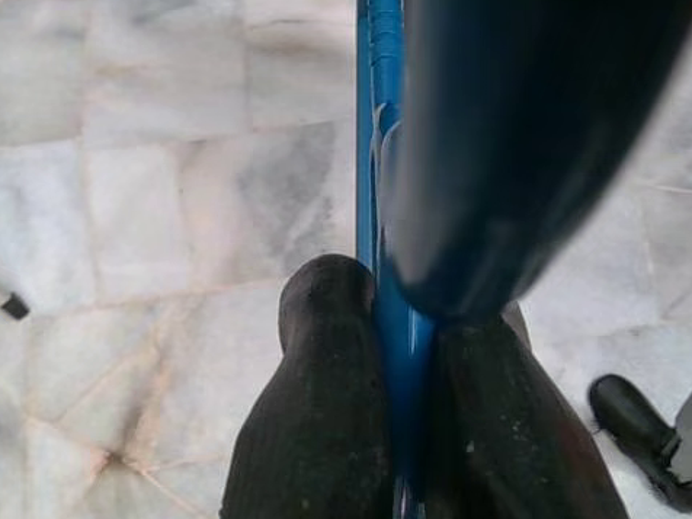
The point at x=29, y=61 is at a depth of 97.5cm.
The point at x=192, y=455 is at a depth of 78.8cm.
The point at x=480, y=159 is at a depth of 7.0cm.
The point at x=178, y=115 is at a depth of 93.7cm.
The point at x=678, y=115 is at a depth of 91.2cm.
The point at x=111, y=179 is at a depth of 90.7cm.
